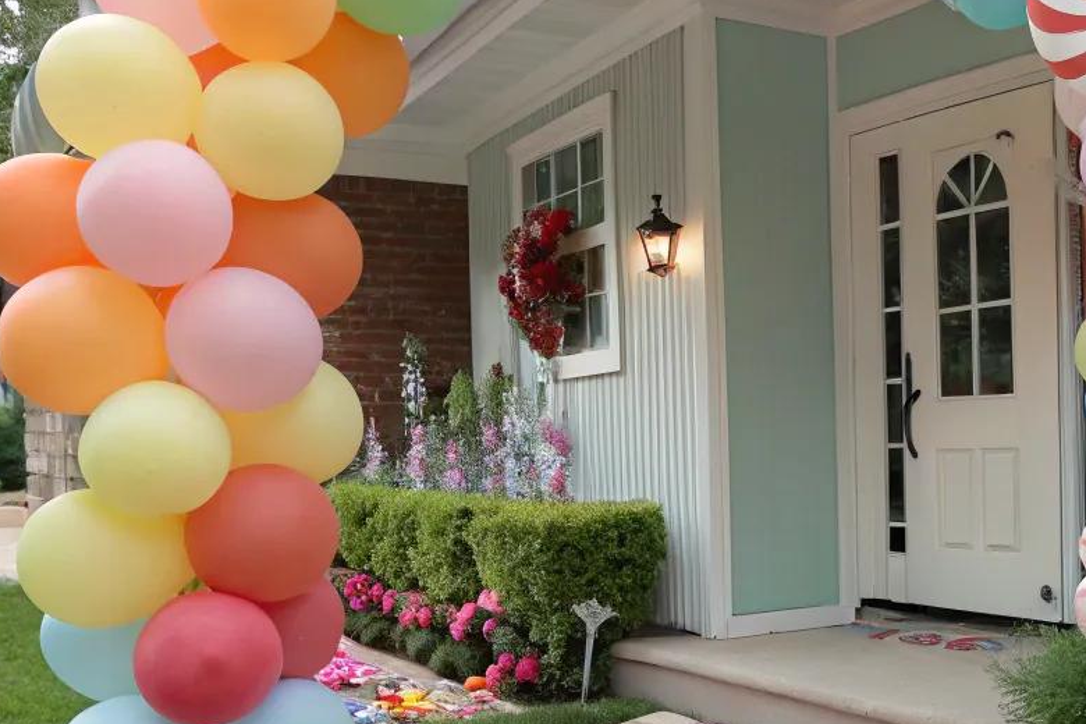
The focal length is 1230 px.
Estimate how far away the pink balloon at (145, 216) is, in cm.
213.3
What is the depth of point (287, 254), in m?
2.443
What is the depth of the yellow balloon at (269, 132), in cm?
228.1
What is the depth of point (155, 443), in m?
2.133
